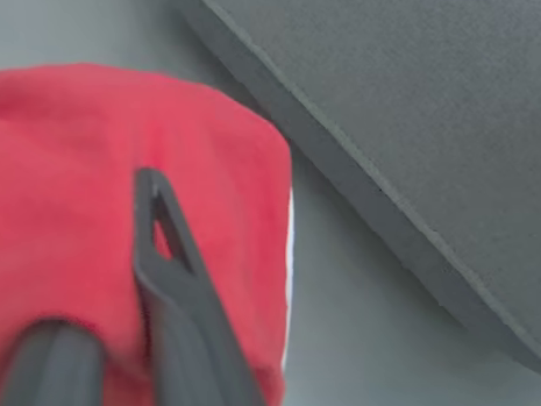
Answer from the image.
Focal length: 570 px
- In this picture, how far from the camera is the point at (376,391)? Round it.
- 21in
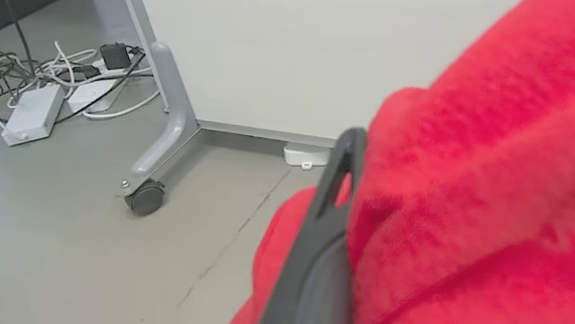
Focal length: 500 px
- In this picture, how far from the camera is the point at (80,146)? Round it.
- 46in
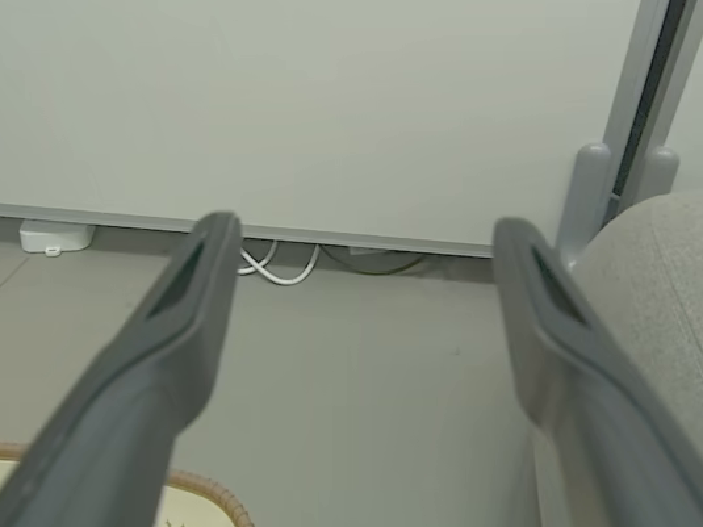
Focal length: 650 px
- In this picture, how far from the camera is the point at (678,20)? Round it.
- 26in
